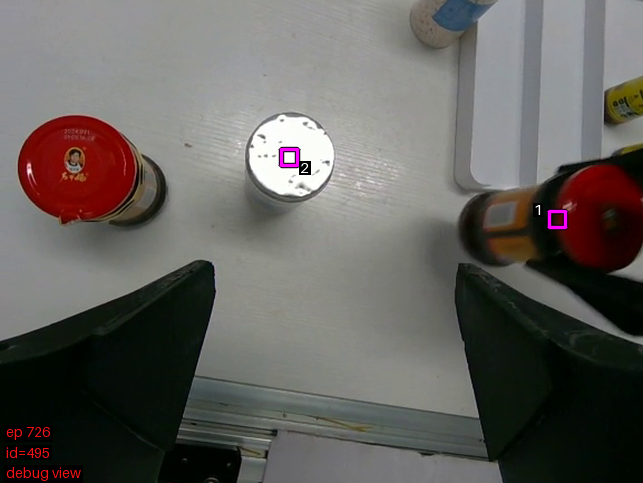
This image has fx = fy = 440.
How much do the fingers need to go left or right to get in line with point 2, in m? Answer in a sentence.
The lateral shift required before the jaws line up with point 2 is 0.034 m to the left.
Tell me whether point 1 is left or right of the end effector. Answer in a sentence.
To grasp point 1, the jaws have to slide right.
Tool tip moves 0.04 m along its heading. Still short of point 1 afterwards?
yep
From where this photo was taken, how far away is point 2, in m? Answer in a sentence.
Along the camera's viewing axis, point 2 is 0.284 m out.
